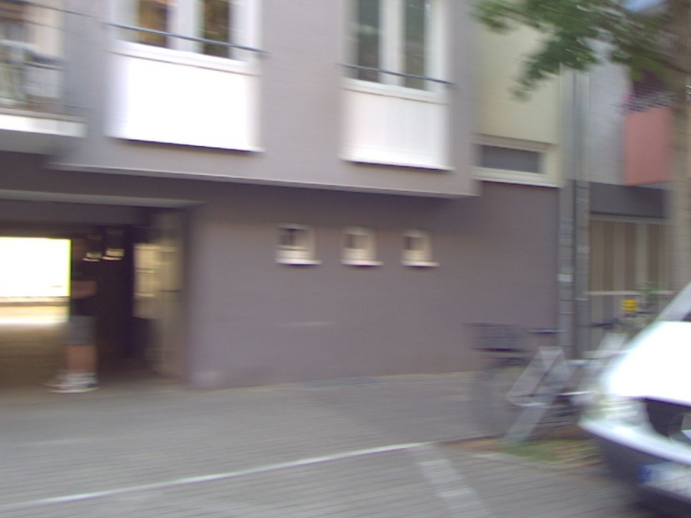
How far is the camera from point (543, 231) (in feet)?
34.5

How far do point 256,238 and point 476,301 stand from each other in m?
3.44

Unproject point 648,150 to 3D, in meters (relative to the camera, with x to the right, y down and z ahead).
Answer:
(4.72, -1.63, 10.71)

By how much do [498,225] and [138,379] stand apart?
529cm

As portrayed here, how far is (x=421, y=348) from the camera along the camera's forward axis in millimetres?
9399

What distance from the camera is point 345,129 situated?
8.46 metres

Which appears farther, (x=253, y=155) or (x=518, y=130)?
(x=518, y=130)

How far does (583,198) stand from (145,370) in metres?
7.00

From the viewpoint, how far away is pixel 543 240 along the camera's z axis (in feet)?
34.4

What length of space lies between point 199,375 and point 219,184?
210 cm

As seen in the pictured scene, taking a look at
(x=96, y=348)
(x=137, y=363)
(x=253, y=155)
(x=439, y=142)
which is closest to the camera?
(x=253, y=155)

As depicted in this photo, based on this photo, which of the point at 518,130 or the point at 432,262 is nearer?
the point at 432,262

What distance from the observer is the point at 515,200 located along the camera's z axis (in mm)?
10289

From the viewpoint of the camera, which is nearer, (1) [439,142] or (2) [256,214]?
(2) [256,214]

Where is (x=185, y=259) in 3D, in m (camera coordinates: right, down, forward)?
(-1.90, 0.00, 8.36)

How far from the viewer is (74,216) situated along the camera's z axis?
11918 mm

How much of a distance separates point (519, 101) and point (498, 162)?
0.93 m

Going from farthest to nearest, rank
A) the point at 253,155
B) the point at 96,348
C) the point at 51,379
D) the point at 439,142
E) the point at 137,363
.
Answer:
the point at 96,348
the point at 137,363
the point at 439,142
the point at 51,379
the point at 253,155

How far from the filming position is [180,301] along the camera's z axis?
864cm

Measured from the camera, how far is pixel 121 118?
7.19 metres

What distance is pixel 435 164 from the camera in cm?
890

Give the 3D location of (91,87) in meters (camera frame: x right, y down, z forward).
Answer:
(-2.48, -1.61, 6.94)

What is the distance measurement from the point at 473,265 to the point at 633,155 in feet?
11.4
